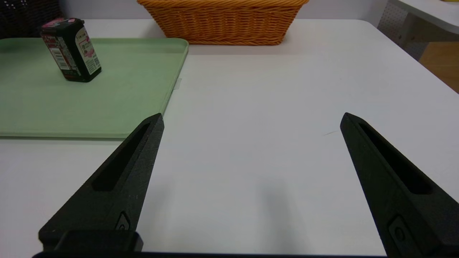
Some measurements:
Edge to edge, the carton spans 2 inches.
